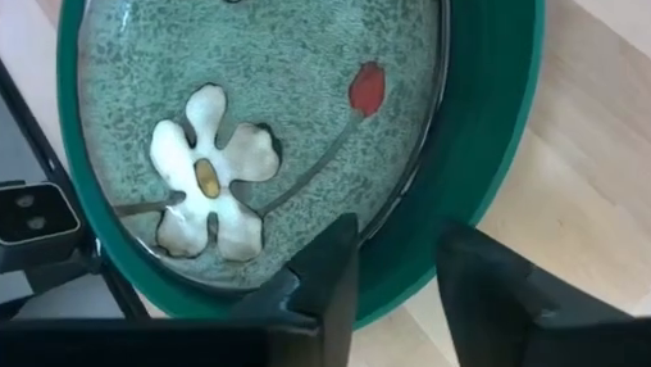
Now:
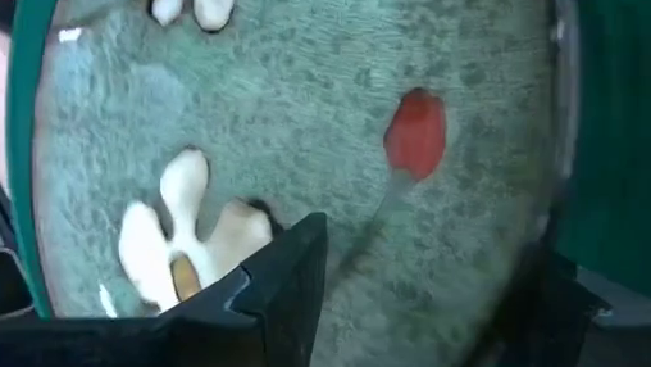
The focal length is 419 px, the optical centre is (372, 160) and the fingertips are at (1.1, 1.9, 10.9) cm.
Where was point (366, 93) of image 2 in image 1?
[340, 60]
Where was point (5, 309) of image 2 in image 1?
[57, 229]
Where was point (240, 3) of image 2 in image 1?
out of view
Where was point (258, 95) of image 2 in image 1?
[265, 52]
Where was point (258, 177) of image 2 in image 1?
[263, 108]
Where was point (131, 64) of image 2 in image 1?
[159, 15]
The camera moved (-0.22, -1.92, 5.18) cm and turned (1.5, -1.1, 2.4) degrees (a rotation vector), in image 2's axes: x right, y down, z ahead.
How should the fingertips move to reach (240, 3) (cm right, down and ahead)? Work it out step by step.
Same point in image 1: out of view, so can't triangulate
Depth by eye ~ 13.9 cm
Right of the camera = (x - centre x) * depth / focal length = (240 - 372) * 13.9 / 419 = -4.4 cm
Down from the camera = (y - centre y) * depth / focal length = (3 - 160) * 13.9 / 419 = -5.2 cm
Offset = (right, down, depth) - fingertips = (-4.4, -5.2, 13.9) - (1.1, 1.9, 10.9) = (-5.5, -7.1, 3.0) cm
Is that point where the fingertips would close? no
